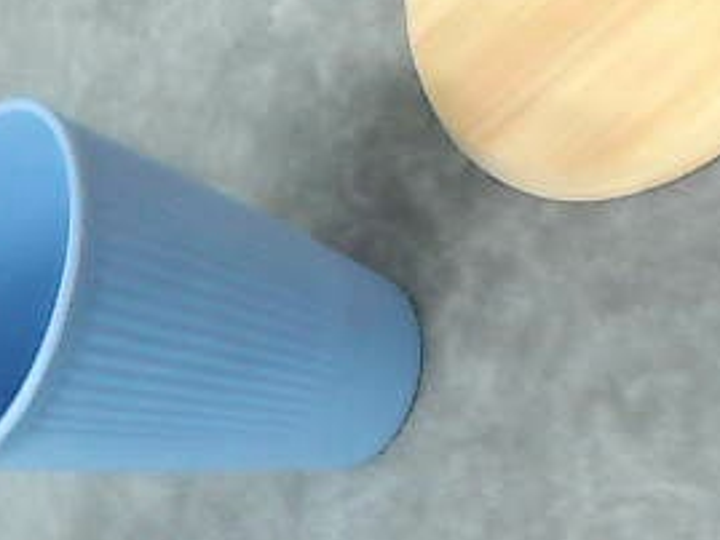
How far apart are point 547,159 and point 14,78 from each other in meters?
0.330

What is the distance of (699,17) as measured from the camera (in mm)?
268

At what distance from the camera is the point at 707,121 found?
0.265 metres

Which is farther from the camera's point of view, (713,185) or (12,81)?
(12,81)

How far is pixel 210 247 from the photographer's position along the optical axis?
278 millimetres

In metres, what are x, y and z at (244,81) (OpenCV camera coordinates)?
(-0.038, -0.064, 0.424)

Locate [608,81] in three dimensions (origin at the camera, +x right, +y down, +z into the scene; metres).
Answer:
(0.059, -0.045, 0.284)

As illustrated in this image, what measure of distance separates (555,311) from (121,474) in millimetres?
188

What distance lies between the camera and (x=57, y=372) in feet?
0.812

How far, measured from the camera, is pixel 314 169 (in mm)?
383

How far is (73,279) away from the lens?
0.247 m

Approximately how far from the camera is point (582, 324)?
288 mm

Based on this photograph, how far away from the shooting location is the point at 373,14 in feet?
1.244

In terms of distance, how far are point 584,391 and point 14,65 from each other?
36.3 centimetres

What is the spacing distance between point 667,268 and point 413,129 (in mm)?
105

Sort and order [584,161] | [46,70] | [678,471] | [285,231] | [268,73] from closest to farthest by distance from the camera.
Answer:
[678,471] → [584,161] → [285,231] → [268,73] → [46,70]

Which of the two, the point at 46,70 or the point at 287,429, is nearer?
the point at 287,429

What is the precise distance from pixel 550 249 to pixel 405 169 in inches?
2.54

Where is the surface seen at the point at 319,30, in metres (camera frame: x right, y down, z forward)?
(-0.012, -0.077, 0.398)

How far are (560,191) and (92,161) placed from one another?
0.353 feet

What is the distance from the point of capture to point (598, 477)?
27.3 centimetres

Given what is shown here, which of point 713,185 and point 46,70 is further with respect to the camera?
point 46,70

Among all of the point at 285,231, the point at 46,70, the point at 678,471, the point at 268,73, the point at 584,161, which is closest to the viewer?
the point at 678,471
